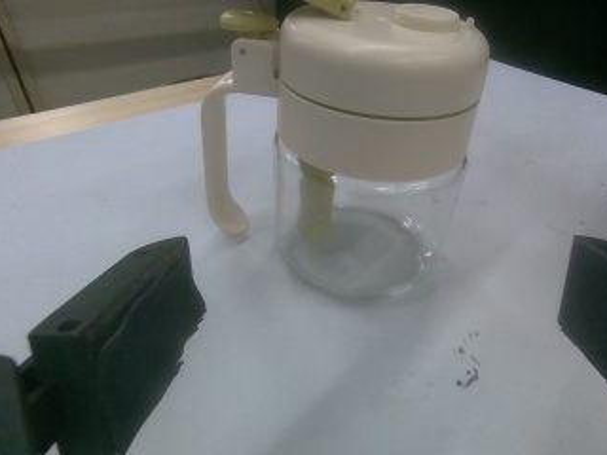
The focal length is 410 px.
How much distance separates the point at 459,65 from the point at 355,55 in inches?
1.38

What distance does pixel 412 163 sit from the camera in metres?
0.148

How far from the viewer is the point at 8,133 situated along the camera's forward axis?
354 mm

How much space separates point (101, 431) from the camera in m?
0.064

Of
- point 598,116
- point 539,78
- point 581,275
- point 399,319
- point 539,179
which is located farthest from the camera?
point 539,78

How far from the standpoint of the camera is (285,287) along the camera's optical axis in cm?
20.3

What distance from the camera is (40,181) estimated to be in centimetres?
26.4

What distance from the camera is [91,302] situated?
7.0 cm

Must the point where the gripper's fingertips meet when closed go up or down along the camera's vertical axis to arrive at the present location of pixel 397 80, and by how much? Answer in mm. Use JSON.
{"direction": "up", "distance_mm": 55}

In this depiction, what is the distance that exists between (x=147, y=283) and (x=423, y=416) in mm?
124

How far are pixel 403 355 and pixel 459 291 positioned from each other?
0.052 meters

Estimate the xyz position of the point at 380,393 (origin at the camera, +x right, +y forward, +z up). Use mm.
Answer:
(31, 161, -66)

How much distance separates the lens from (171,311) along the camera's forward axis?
0.272 ft

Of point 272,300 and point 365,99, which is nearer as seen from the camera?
point 365,99

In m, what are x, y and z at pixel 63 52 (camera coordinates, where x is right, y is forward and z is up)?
(-0.698, 1.257, 0.514)

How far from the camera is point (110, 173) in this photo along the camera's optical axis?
10.79 inches

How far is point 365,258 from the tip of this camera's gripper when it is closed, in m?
0.066

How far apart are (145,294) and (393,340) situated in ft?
0.429

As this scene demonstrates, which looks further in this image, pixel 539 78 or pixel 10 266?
pixel 539 78

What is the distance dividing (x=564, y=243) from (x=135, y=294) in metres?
0.247

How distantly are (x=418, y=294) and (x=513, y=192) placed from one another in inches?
5.09

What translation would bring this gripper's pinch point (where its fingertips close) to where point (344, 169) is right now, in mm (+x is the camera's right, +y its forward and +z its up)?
(-3, 39, 29)

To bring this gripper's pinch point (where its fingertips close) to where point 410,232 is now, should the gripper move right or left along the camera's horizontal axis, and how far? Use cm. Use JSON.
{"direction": "right", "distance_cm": 2.6}

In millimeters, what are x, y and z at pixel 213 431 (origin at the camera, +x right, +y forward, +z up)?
(-32, 149, -73)

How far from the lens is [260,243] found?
227mm

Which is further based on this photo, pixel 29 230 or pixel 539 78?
pixel 539 78

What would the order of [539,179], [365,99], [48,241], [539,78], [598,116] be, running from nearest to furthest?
[365,99]
[48,241]
[539,179]
[598,116]
[539,78]
